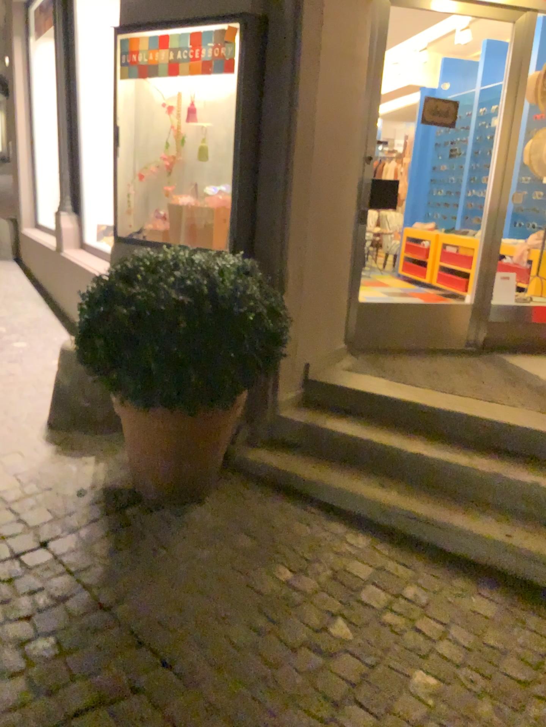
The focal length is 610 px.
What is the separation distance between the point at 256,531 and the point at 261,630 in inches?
21.2

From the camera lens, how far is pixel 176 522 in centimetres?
239

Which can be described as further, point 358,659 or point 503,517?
point 503,517

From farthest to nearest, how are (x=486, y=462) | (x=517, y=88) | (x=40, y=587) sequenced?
(x=517, y=88)
(x=486, y=462)
(x=40, y=587)

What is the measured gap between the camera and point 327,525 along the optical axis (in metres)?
2.46

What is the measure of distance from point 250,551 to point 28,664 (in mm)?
836

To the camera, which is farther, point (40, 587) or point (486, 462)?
point (486, 462)

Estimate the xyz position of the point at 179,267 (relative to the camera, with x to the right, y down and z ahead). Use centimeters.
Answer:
(-34, -33, 227)

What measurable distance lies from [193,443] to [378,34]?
2.46 meters

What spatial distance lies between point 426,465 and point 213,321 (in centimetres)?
119

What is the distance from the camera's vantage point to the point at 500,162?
382 cm

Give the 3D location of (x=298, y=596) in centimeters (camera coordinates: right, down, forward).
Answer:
(9, 80, 202)

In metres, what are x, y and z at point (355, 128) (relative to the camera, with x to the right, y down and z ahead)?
(0.41, -1.13, 3.01)

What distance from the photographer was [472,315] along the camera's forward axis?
4004mm

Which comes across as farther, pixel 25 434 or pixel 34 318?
pixel 34 318

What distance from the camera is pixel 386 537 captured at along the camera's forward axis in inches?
95.6

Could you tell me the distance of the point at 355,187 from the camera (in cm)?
314

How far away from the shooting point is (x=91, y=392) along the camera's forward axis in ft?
9.57

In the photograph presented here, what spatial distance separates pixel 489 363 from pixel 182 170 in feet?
7.07

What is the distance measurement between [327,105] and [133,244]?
114 cm

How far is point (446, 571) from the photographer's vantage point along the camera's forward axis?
2.26 meters

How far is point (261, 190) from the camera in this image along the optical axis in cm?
266

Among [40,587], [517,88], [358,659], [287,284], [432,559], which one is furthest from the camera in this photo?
[517,88]
